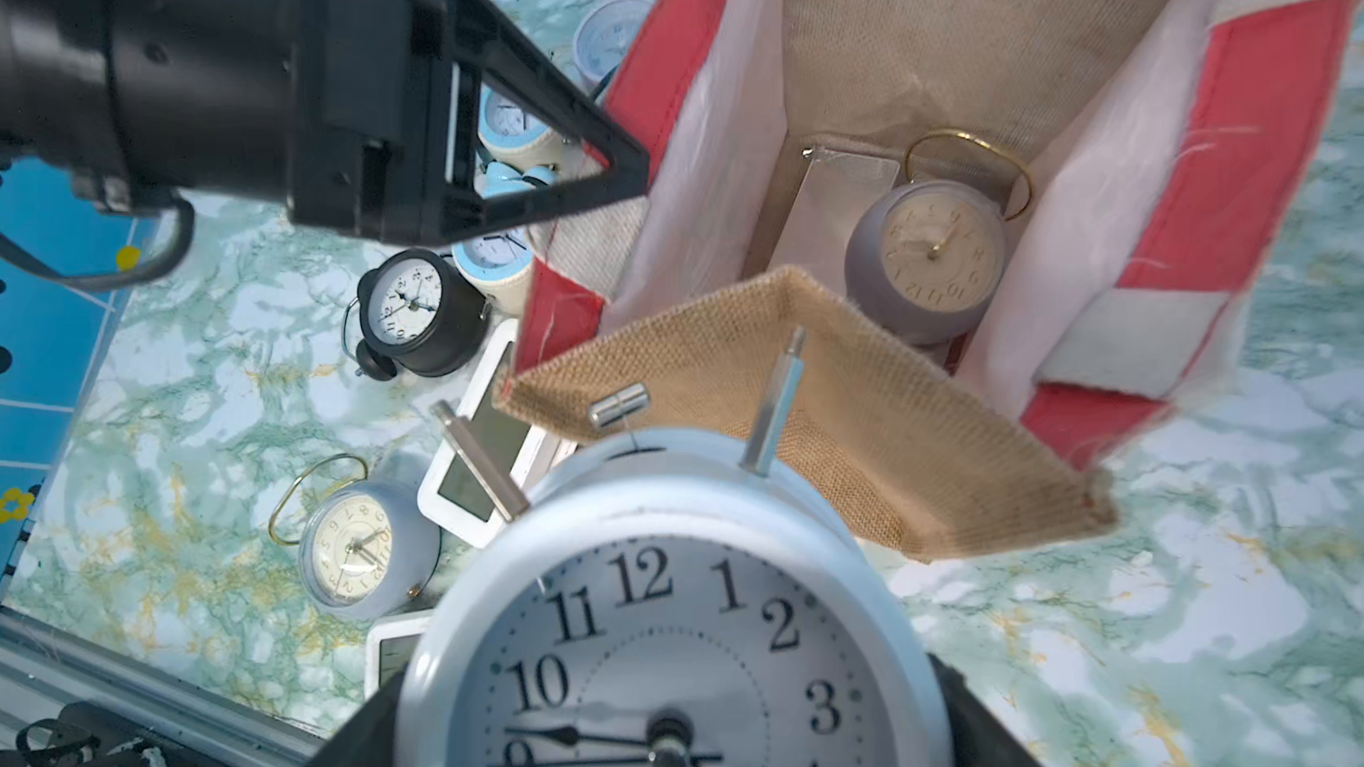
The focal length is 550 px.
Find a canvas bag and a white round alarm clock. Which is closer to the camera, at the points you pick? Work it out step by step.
Canvas bag: pixel (1118, 34), depth ≈ 23.1 cm
White round alarm clock: pixel (671, 706), depth ≈ 8.7 cm
Compare the depths: 8.7 < 23.1
Answer: white round alarm clock
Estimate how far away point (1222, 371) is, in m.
0.14
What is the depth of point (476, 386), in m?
0.39
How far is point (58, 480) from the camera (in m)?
0.50
